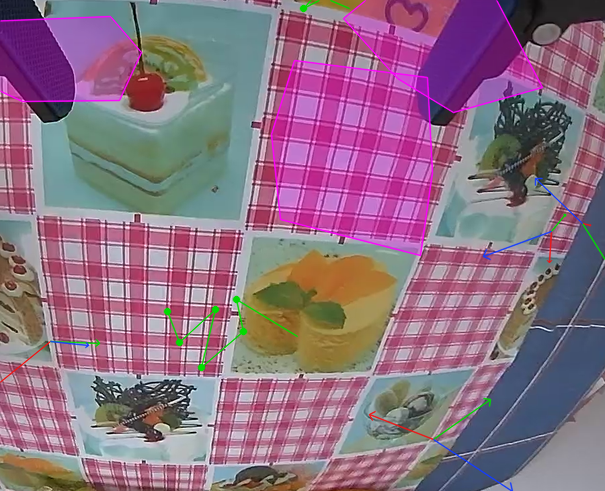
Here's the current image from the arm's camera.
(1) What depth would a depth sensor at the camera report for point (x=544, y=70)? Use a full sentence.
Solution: Point (x=544, y=70) is at a depth of 23.0 cm.
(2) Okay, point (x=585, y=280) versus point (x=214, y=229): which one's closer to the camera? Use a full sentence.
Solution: Measured from the camera, the closer of point (x=585, y=280) and point (x=214, y=229) is point (x=214, y=229).
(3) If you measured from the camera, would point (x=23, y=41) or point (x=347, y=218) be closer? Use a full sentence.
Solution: When point (x=23, y=41) and point (x=347, y=218) are compared by distance to the camera, the closer is point (x=23, y=41).
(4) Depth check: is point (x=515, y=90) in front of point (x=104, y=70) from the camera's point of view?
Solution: No.
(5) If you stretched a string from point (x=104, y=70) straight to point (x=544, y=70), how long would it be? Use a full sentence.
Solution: The direct distance between point (x=104, y=70) and point (x=544, y=70) works out to 27.2 cm.
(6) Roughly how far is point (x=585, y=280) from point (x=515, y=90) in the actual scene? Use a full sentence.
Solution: Point (x=515, y=90) lies at a distance from point (x=585, y=280) of about 23.8 cm.
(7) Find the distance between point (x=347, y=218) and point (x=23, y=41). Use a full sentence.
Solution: The estimated distance from point (x=23, y=41) to point (x=347, y=218) is 20.5 cm.
